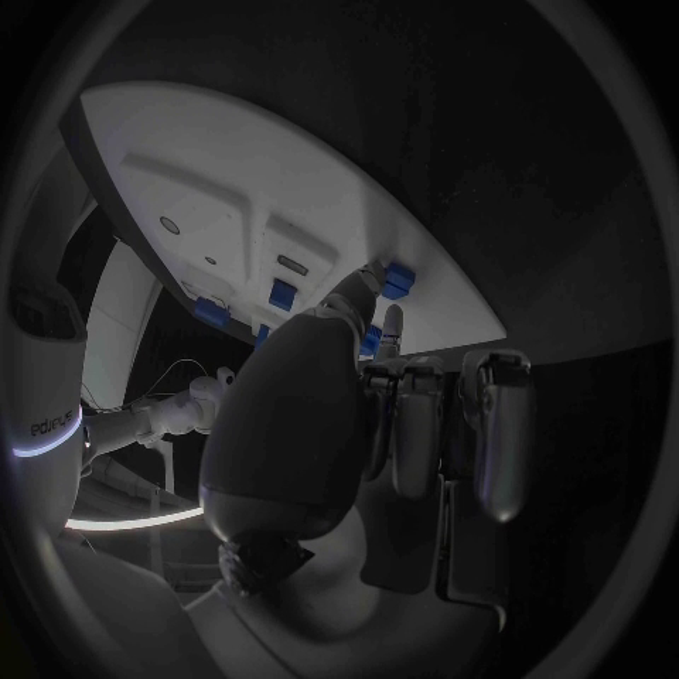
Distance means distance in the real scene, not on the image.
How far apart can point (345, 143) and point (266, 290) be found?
0.493 feet

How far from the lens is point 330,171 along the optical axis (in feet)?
0.263

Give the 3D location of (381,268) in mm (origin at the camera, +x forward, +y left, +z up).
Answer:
(127, -27, 41)

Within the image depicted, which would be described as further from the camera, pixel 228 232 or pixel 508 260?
pixel 228 232

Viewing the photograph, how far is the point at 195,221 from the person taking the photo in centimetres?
11.4

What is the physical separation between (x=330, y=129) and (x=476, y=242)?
0.096 meters

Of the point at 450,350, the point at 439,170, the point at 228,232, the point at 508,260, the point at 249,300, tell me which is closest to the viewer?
the point at 439,170

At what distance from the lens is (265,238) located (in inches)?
4.74

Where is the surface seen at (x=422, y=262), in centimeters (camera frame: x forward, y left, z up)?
(11.5, -5.3, 4.2)

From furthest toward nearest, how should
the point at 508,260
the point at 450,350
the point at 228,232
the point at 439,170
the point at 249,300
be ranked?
the point at 249,300 → the point at 450,350 → the point at 228,232 → the point at 508,260 → the point at 439,170

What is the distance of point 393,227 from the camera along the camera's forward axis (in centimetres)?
10.0

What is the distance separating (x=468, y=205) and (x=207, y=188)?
155mm

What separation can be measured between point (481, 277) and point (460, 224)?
0.046 m

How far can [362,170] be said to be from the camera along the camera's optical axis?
0.269ft

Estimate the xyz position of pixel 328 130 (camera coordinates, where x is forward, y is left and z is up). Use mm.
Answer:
(68, 6, 79)

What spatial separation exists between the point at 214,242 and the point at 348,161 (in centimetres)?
12.7

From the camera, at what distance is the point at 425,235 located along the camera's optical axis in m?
0.099

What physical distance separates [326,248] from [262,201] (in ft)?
0.164

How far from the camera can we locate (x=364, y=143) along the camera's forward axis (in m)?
0.070

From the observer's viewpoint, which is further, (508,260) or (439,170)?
(508,260)

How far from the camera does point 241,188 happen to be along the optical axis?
0.096 m

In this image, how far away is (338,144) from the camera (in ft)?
0.243

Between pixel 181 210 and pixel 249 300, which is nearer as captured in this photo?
pixel 181 210
